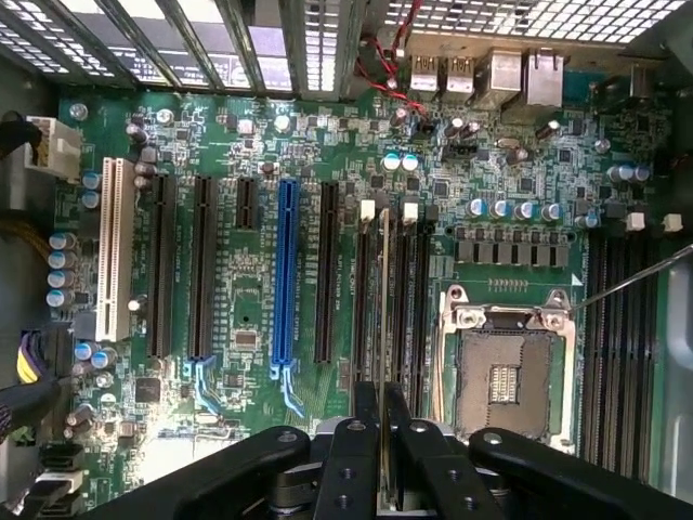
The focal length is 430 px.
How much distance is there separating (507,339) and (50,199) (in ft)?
0.789

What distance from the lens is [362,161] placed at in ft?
0.721

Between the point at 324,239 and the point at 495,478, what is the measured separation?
0.137 metres

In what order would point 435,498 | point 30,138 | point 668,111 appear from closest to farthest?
point 435,498
point 30,138
point 668,111

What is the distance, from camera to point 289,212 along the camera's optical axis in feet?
0.689

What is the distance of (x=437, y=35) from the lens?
0.185 m

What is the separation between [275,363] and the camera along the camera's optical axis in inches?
8.15

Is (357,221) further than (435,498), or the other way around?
(357,221)

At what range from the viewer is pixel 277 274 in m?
0.208

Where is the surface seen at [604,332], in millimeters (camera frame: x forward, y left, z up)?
(228, -140, -36)

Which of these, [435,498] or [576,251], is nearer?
[435,498]

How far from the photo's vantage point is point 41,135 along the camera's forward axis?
0.171m

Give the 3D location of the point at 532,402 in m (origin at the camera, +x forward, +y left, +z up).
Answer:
(0.224, -0.099, -0.073)

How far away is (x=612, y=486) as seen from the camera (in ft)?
0.264

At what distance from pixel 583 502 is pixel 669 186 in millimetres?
218

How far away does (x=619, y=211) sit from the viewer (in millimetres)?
222

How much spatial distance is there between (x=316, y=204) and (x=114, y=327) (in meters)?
0.113

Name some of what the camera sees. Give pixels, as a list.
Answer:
- ram [384, 294]
